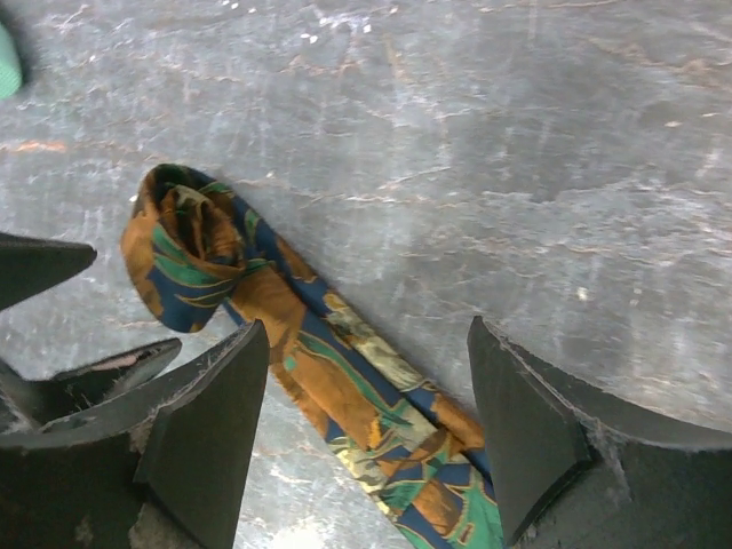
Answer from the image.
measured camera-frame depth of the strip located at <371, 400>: 22.9 cm
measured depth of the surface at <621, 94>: 19.9 cm
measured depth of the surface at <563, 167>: 20.8 cm
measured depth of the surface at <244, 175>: 27.9 cm
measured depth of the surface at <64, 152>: 34.6 cm
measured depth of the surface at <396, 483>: 21.7 cm
